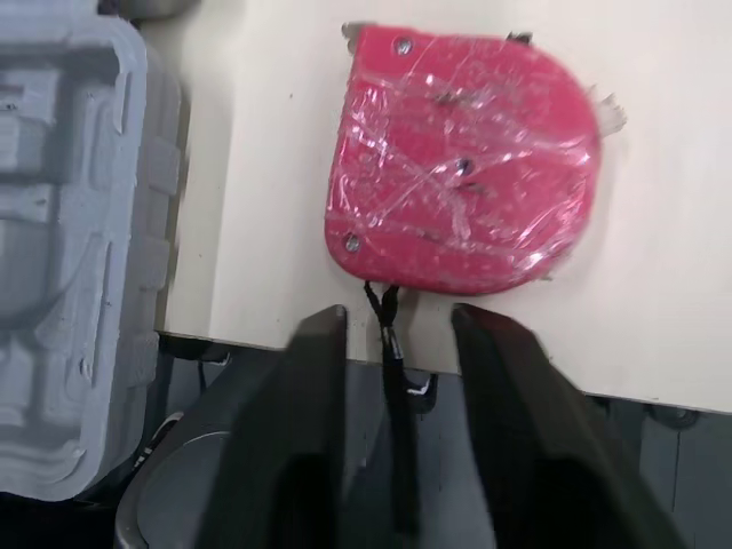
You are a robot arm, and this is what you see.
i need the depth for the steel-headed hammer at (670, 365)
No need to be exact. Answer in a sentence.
This photo doesn't show any steel-headed hammer.

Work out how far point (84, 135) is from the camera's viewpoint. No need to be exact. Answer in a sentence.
Point (84, 135) is at a depth of 5 inches.

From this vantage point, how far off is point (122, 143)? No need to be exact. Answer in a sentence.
From the viewpoint of this photo, point (122, 143) is 4 inches away.

